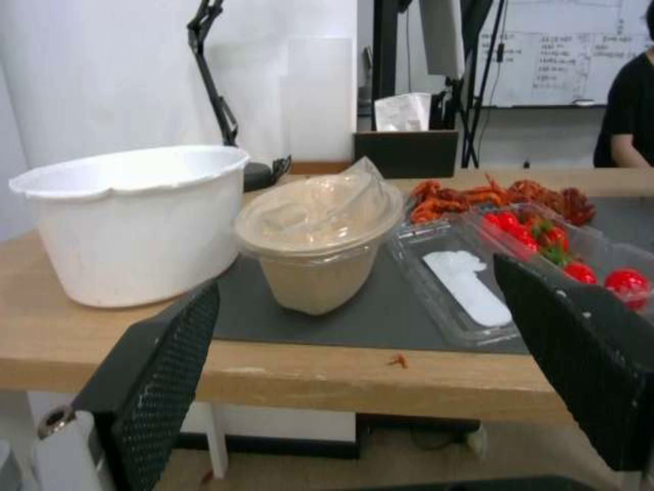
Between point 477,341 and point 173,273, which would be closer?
point 477,341

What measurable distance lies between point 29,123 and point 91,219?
92.2 centimetres

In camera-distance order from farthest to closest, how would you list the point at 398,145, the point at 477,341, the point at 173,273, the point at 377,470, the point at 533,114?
the point at 533,114 > the point at 377,470 > the point at 398,145 > the point at 173,273 > the point at 477,341

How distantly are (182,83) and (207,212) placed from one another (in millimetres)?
643

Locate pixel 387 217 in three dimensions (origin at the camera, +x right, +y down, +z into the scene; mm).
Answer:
(55, -22, 300)

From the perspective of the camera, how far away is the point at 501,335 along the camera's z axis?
0.868 feet

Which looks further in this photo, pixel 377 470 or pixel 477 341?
pixel 377 470

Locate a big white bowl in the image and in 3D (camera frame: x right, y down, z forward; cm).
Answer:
(136, 219), at (-17.1, -2.0, 29.6)

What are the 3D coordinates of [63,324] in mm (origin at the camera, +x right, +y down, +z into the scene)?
(-259, 55, 322)

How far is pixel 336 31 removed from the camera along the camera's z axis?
790 millimetres

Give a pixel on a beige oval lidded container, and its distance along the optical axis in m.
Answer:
[319,239], 0.261 m

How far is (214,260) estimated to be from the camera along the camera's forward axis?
1.213 ft

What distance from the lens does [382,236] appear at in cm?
27.7

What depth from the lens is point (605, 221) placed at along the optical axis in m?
0.496

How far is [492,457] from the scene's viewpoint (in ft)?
3.704

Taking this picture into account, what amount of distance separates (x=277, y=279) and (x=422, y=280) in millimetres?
154

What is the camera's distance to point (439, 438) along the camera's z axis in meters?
1.198

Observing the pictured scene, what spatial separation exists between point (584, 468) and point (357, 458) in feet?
2.452

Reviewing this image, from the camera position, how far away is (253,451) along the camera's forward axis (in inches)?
46.17
